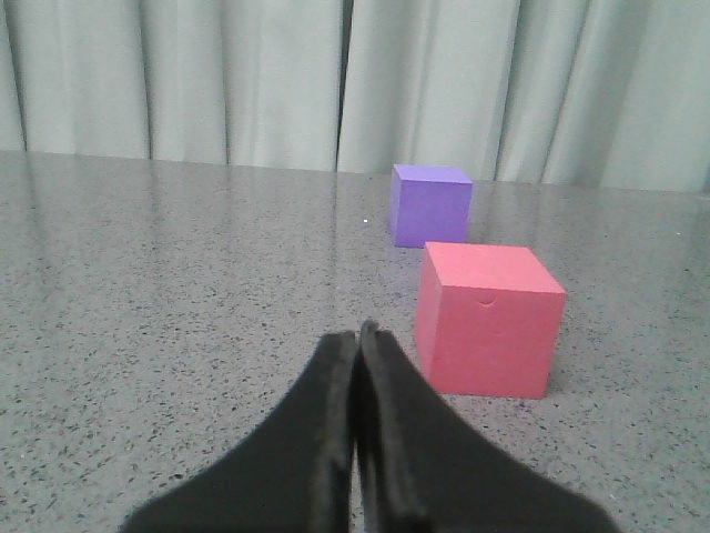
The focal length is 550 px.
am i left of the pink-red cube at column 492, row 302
yep
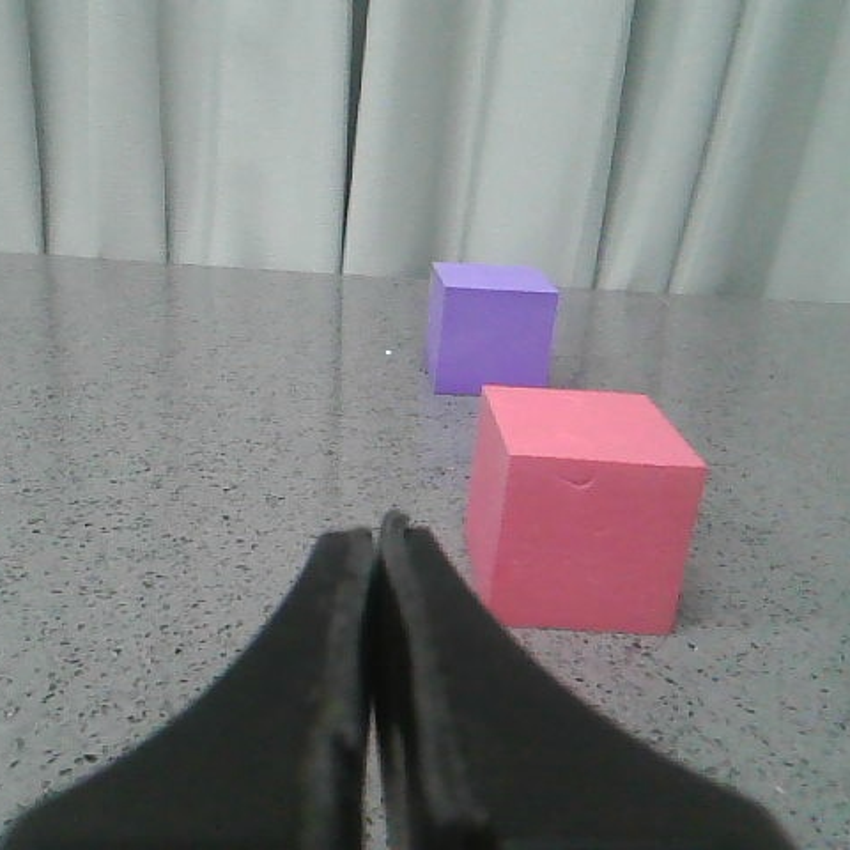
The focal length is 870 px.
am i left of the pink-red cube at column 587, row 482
yep
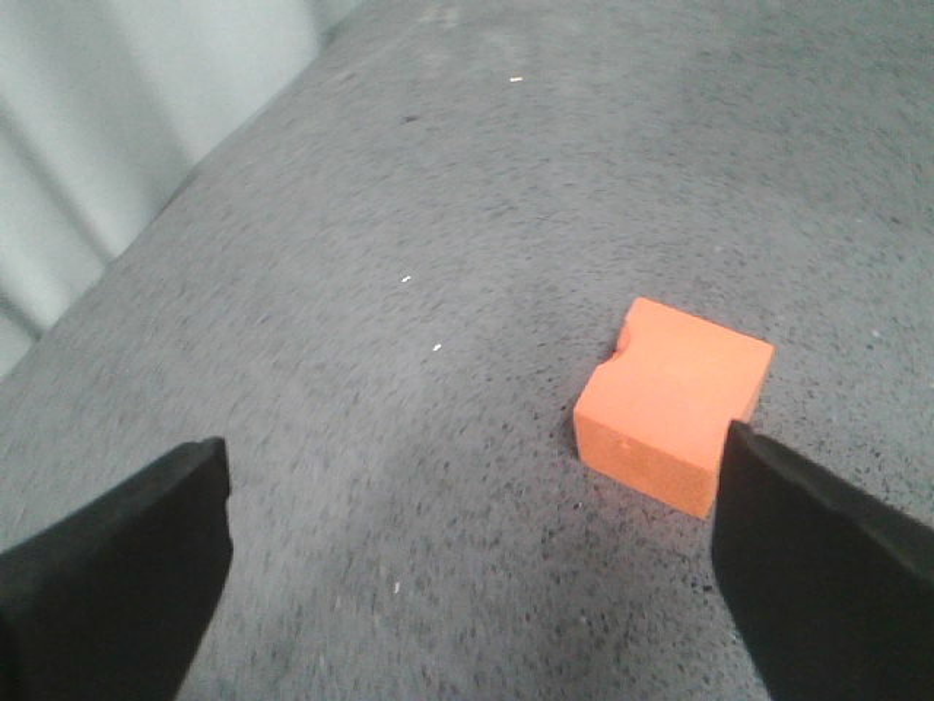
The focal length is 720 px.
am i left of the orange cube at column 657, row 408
yep
